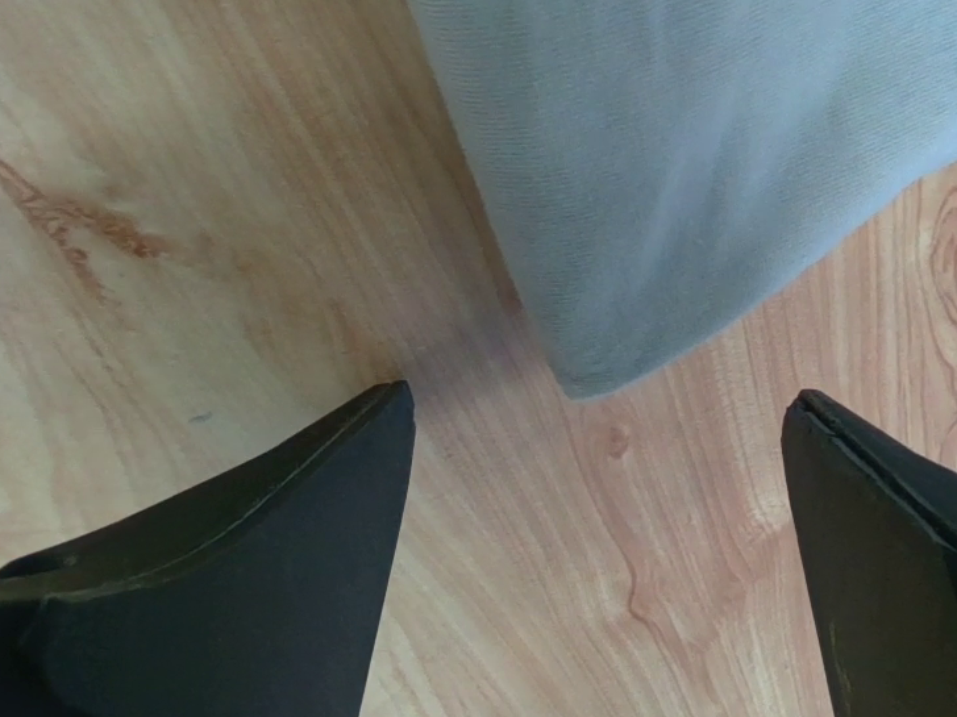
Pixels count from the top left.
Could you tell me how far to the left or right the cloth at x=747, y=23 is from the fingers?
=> right: 25 millimeters
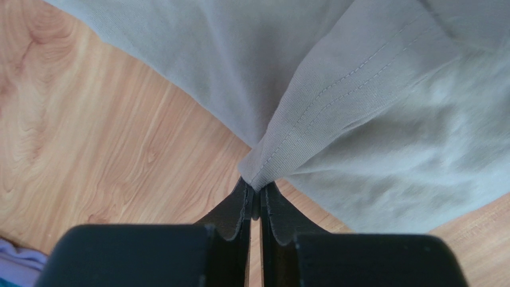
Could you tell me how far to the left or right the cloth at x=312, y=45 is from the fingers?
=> right: 30 millimeters
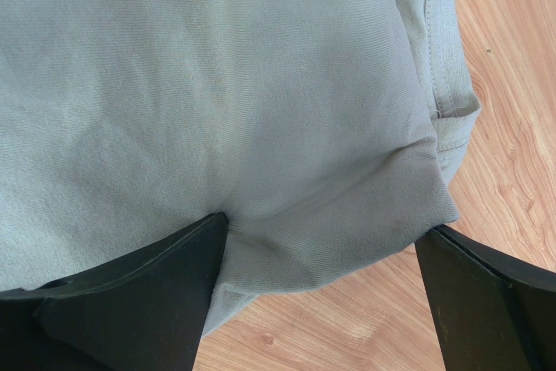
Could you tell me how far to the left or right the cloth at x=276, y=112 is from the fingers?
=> left: 17 millimeters
